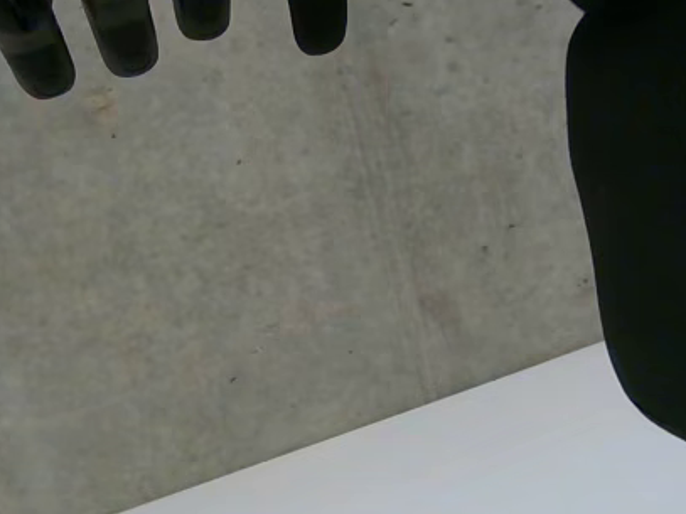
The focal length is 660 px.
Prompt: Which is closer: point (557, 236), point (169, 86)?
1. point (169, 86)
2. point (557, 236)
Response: 1.

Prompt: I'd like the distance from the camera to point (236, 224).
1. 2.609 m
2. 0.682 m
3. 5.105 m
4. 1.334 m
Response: 2.

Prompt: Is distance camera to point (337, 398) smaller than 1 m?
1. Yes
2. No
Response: 1.

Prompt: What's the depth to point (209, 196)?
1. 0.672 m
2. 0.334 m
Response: 1.

